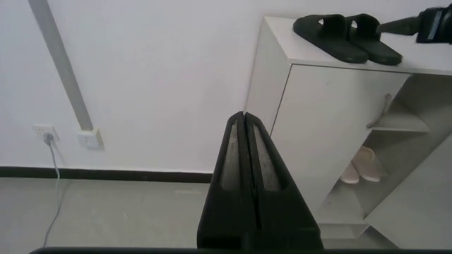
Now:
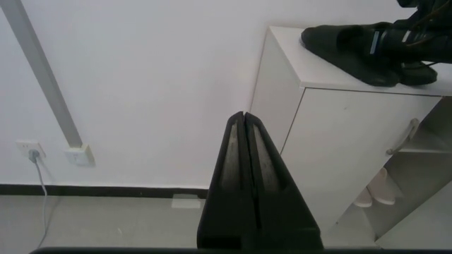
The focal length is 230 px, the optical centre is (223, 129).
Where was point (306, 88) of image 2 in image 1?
[292, 64]
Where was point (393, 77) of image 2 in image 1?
[366, 56]
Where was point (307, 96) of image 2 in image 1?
[294, 72]
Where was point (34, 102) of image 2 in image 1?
[52, 87]
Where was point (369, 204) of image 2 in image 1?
[356, 180]
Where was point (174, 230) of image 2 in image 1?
[177, 210]
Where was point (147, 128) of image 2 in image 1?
[154, 113]
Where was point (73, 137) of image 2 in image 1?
[84, 120]
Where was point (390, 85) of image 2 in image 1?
[363, 62]
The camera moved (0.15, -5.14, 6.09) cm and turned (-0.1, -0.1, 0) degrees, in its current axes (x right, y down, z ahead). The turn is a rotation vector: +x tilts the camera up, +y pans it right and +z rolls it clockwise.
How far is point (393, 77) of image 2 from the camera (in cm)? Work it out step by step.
In image 1: (366, 56)
Lens distortion: small
Without the rotation = (366, 56) rotated by (0.1, 0.1, 0) degrees = (367, 55)
Shift in x = 367 - 393 = -26 px
Pixels from centre = 367 - 223 = 144 px
Depth = (focal length * move right - pixels from centre * move ahead) / shift = (230 * 0.15 - 144 * 6.09) / (-26) = (34.5 - 876.96) / (-26) = -842.46 / (-26) = 32.4 cm
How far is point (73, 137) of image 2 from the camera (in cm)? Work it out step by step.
In image 1: (84, 120)
Lens distortion: small
Without the rotation = (84, 120) rotated by (0.1, 0.1, 0) degrees = (85, 120)
Shift in y = 120 - 137 = -17 px
Pixels from centre = 120 - 129 = -9 px
Depth = (focal length * move down - pixels from centre * move ahead) / shift = (230 * (-5.14) - (-9) * 6.09) / (-17) = (-1182.2 - (-54.81)) / (-17) = -1127.39 / (-17) = 66.3 cm
